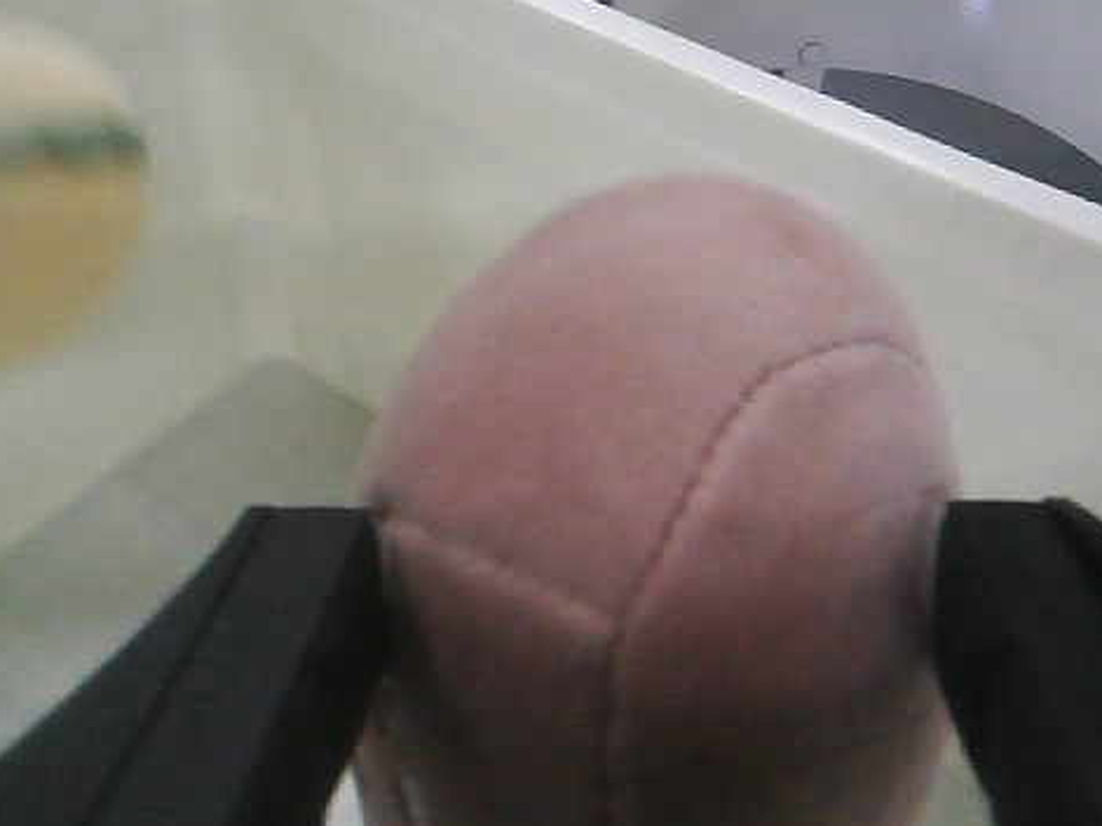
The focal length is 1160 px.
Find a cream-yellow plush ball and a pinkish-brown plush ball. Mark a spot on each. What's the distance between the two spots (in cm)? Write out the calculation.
Cream-yellow plush ball: at (8, 200), depth ≈ 26.3 cm
Pinkish-brown plush ball: at (664, 458), depth ≈ 9.9 cm
Offset in the image plane ≈ 15.1 cm
Depth offset = 26.3 - 9.9 = 16.4 cm
Total distance = √(offset in the image plane² + depth offset²) = √(15.1² + 16.4²) = 22.3 cm
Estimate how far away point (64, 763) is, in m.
0.071
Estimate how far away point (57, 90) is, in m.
0.266
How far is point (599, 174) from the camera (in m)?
0.341
